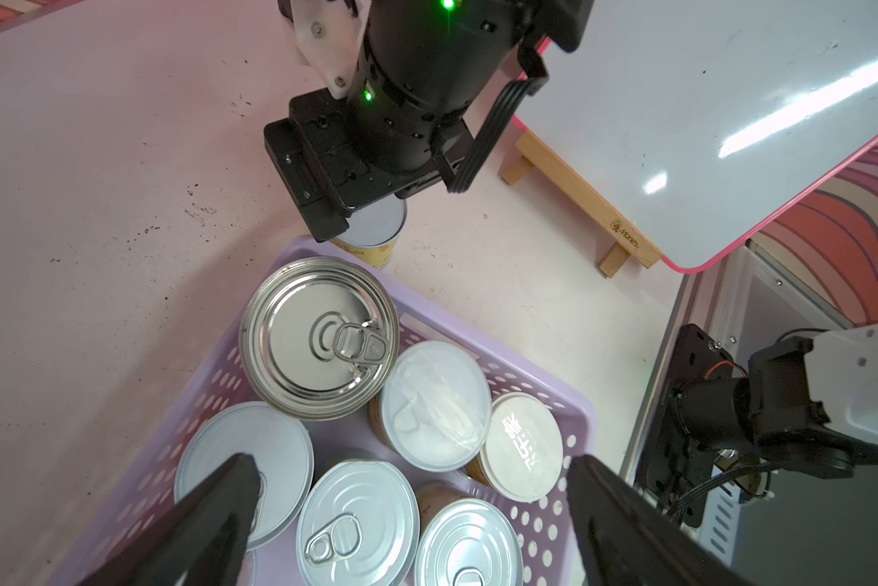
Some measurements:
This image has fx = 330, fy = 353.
<question>What's the left-right and up-down distance between where the gripper is pointing and the wooden stand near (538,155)? (in millimeters) Format: JSON Use signs: + is right and up.</question>
<answer>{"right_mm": 137, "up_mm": 47}</answer>
<question>how far do the fingers have to go forward to get to the wooden stand
(in millimeters) Format: JSON</question>
<answer>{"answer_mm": 313}</answer>
